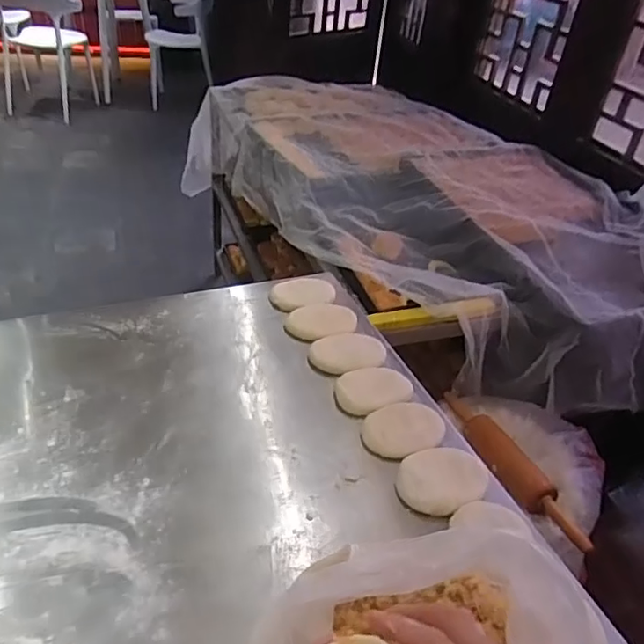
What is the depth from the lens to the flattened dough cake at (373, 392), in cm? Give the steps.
Opposite edges: (336, 403), (407, 378)
Real size across the line of sight ≈ 9.9 cm
Size in the image = √((407 − 336)² + (403 − 378)²) = 75 px
Focal length ≈ 570 px
Distance from the camera = focal length × real size / size in the image = 570 × 9.9 / 75 = 75.2 cm
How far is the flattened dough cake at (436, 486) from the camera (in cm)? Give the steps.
Opposite edges: (395, 482), (489, 482)
Real size across the line of sight ≈ 10.7 cm
Size in the image = 489 − 395 = 94 px
Distance from the camera = focal length × real size / size in the image = 570 × 10.7 / 94 = 64.9 cm
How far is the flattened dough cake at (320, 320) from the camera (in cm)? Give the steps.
Opposite edges: (284, 329), (354, 313)
Real size across the line of sight ≈ 10.7 cm
Size in the image = √((354 − 284)² + (329 − 313)²) = 72 px
Distance from the camera = focal length × real size / size in the image = 570 × 10.7 / 72 = 84.7 cm
